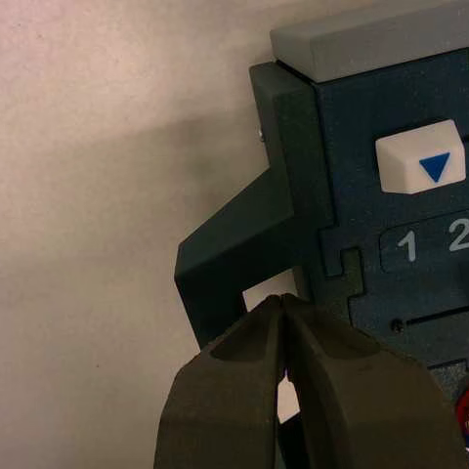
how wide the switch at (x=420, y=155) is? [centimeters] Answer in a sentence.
The true width of the switch at (x=420, y=155) is 1.8 centimetres.

